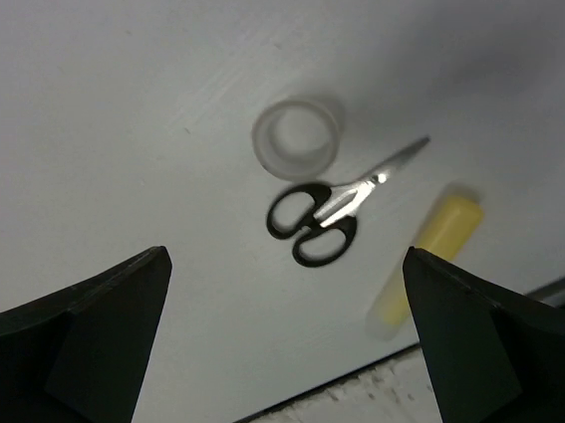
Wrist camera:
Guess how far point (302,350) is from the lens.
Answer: approximately 31.2 cm
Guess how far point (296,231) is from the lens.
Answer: approximately 26.8 cm
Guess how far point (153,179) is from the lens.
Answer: approximately 27.4 cm
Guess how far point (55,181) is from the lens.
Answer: approximately 29.0 cm
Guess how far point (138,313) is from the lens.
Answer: approximately 12.1 cm
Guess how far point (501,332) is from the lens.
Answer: approximately 8.1 cm
